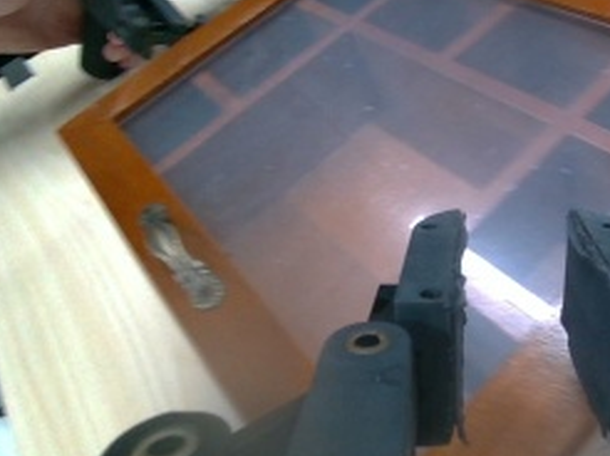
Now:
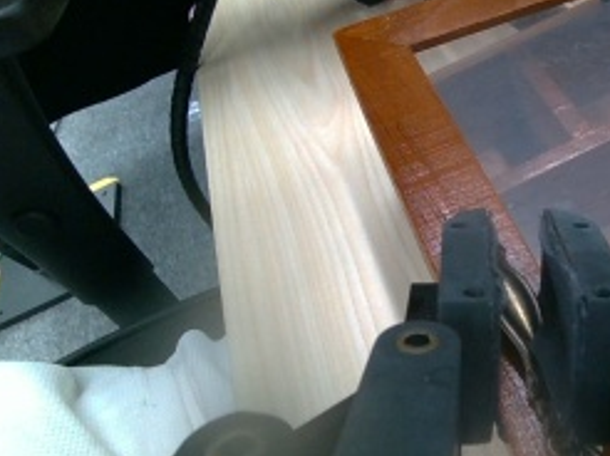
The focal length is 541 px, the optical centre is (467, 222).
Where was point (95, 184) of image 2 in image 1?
out of view
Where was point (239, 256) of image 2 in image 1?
[5, 309]
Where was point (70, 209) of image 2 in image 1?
out of view
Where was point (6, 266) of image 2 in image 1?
out of view
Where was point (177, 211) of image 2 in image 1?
hidden
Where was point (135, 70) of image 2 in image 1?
out of view
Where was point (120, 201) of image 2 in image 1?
out of view
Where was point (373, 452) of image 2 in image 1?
on the gripper
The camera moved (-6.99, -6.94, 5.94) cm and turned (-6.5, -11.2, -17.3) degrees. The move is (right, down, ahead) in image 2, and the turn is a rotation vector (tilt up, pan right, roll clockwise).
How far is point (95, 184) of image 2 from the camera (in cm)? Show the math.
Same point in image 1: out of view, so can't triangulate
Estimated depth ≈ 143.6 cm
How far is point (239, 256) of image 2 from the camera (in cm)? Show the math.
Same point in image 1: (5, 309)
Lens distortion: small
Without the rotation = (5, 309) rotated by (6.5, 11.2, 17.3) degrees = (166, 132)
Disparity in y = 132 − 256 = -124 px
Pixels from centre = 132 − 222 = -90 px
Depth = (focal length × move down − pixels from centre × move ahead) ÷ disparity = (541 × (-6.94) − (-90) × 5.94) ÷ (-124) = (-3754.54 − (-534.6)) ÷ (-124) = -3219.94 ÷ (-124) = 26.0 cm
